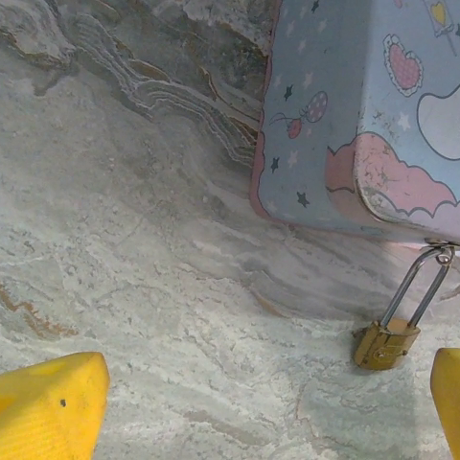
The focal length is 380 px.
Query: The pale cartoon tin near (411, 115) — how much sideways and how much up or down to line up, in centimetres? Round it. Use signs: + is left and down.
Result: [-5, -5]
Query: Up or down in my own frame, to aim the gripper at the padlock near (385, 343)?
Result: down
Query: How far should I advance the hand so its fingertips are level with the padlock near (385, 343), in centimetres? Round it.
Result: 8
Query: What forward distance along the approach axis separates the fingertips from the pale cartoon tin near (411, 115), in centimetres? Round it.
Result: 6
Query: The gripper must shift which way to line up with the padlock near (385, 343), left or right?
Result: right
